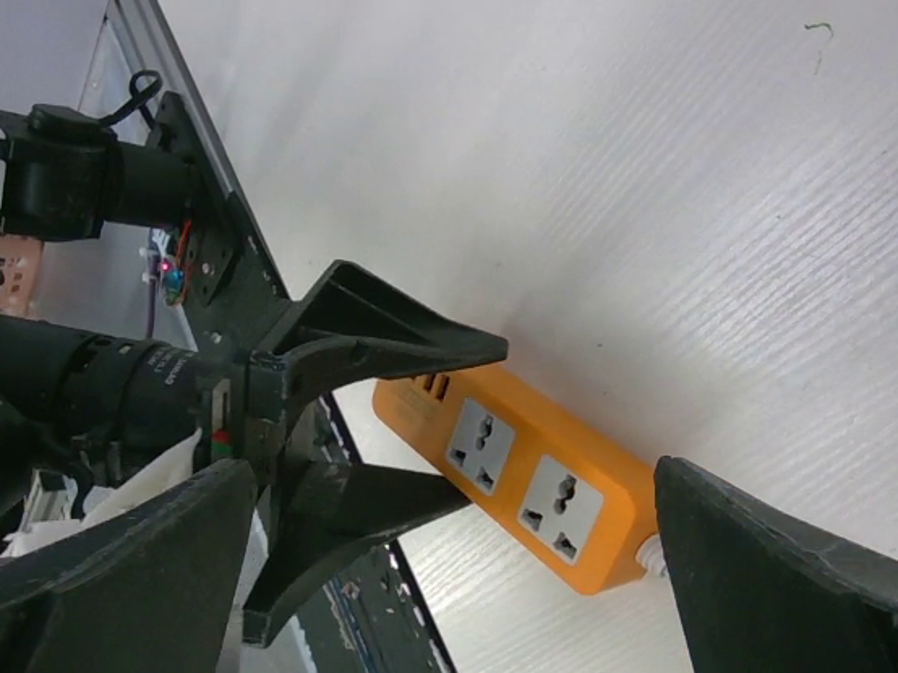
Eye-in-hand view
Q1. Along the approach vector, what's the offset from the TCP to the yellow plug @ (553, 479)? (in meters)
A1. 0.069 m

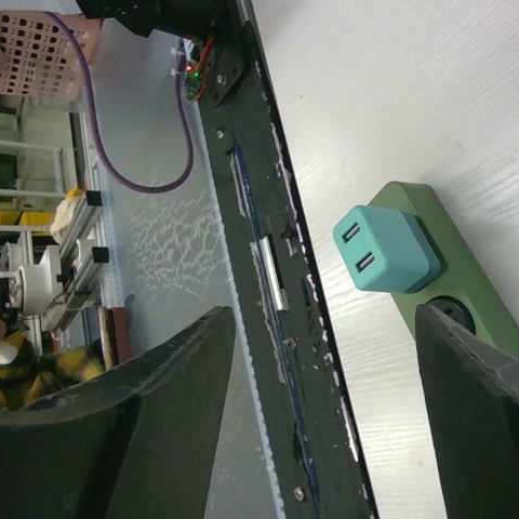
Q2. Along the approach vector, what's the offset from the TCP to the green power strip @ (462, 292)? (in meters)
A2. 0.060 m

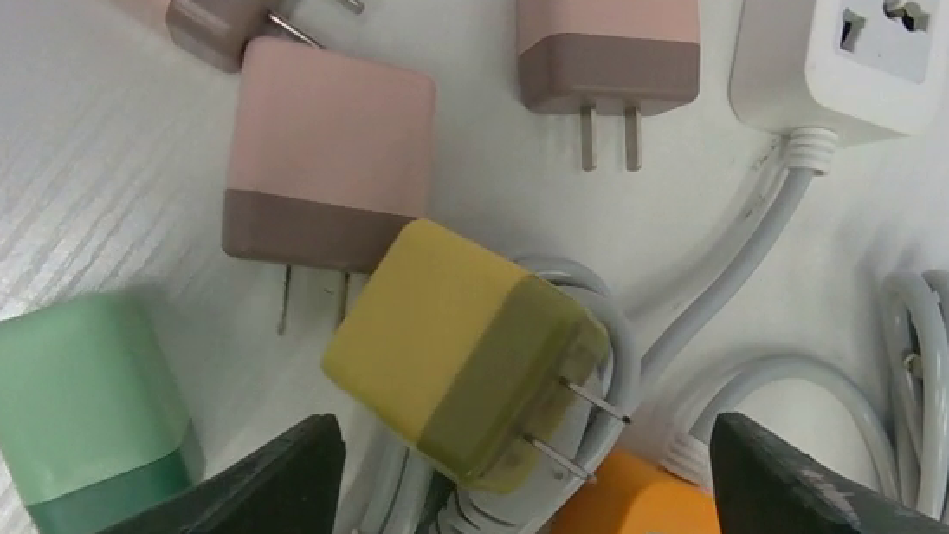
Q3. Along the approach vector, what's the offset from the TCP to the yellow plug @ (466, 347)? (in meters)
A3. 0.007 m

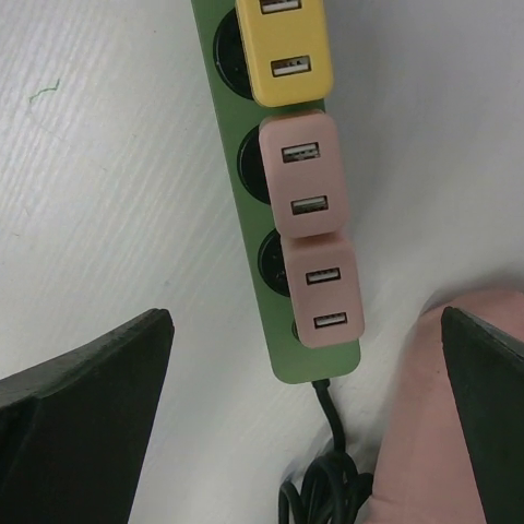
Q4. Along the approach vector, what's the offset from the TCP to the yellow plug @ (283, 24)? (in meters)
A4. 0.066 m

